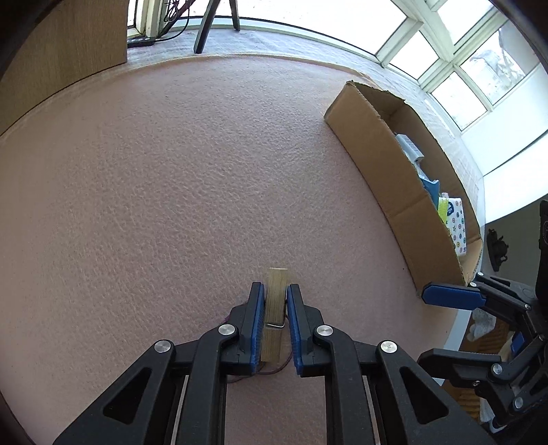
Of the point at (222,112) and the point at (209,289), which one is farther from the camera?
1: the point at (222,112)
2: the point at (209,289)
1
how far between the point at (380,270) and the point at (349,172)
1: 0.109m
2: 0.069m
1
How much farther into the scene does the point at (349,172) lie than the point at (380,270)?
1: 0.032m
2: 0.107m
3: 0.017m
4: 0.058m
1
